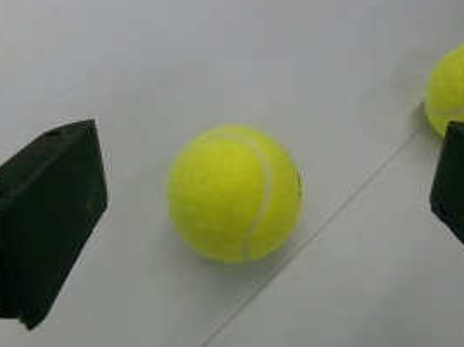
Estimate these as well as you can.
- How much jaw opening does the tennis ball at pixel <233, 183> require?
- 6.0 cm.
